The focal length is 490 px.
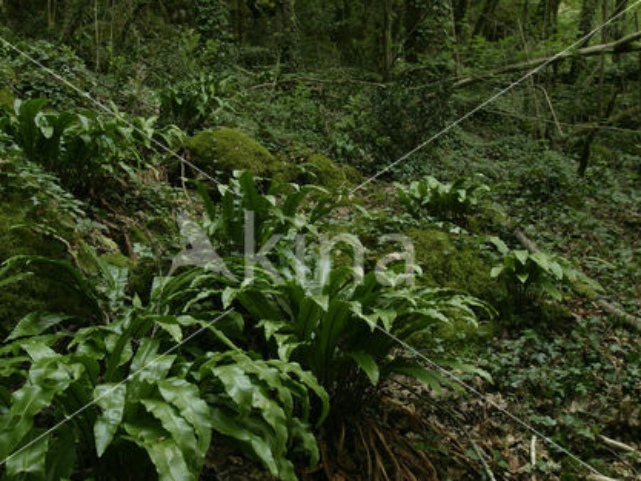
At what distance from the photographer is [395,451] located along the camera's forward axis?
2200mm

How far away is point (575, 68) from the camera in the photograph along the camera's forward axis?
32.2 ft

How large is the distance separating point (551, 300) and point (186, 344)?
9.53 ft

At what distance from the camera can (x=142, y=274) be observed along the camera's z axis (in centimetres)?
272

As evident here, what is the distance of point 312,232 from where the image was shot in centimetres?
313

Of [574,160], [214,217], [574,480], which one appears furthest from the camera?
[574,160]

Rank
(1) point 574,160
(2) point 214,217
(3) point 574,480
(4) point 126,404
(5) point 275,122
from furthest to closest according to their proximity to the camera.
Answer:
(1) point 574,160, (5) point 275,122, (2) point 214,217, (3) point 574,480, (4) point 126,404

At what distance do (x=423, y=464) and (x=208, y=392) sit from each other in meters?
1.08

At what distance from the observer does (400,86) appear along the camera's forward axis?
697 cm

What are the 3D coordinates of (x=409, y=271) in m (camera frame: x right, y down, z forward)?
(0.50, 0.18, 2.80)

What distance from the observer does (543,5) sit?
36.5 feet

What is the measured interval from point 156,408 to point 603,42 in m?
6.72

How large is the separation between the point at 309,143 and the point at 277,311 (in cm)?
444

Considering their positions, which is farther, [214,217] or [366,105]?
[366,105]

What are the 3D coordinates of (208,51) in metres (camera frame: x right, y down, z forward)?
(-1.69, -2.82, 7.27)

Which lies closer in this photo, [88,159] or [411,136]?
[88,159]

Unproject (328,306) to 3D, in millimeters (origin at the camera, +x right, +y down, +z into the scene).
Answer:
(28, 268, 1981)

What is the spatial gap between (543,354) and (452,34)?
6.57m

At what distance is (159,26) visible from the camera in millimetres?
9122

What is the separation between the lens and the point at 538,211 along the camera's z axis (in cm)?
576

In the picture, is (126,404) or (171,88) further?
(171,88)

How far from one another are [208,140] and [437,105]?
3489mm

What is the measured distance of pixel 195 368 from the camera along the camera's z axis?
5.74 ft
